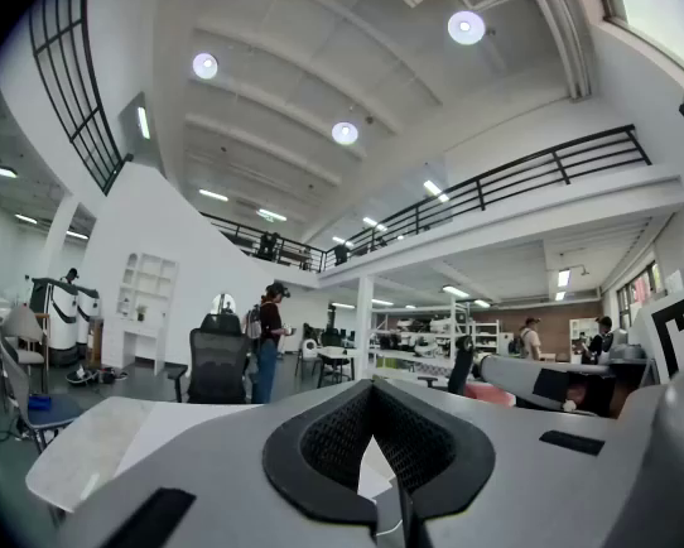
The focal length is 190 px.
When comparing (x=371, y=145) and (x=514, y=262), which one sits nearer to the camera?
(x=514, y=262)

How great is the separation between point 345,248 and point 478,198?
4040 mm

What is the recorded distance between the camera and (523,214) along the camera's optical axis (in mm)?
1832

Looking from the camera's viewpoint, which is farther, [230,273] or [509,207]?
[230,273]

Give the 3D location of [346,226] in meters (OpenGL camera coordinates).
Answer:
(0.170, 2.022, -8.073)

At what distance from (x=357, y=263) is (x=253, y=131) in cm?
485.5

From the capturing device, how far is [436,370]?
3304 millimetres

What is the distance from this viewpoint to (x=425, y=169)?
16.484ft

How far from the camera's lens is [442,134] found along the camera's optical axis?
3.391 m

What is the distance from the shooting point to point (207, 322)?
144.9 cm

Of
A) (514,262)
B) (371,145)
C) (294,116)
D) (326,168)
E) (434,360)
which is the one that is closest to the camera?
(434,360)

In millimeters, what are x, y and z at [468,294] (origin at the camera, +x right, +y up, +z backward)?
(3644, -571, -4772)

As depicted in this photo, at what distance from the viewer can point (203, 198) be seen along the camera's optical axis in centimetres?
688.0

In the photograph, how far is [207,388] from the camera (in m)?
1.262

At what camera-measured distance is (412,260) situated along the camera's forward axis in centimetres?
323.2

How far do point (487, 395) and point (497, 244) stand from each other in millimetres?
2033

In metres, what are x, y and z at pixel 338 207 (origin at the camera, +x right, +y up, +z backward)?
(-0.129, 2.209, -6.250)

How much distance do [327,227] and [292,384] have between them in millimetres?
5404

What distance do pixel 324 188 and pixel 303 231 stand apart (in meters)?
2.342

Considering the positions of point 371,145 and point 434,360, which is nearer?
point 434,360

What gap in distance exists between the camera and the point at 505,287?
4.428 meters

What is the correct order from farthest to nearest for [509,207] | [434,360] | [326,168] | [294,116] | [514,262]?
[326,168] → [294,116] → [514,262] → [434,360] → [509,207]

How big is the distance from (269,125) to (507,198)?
19.293 feet
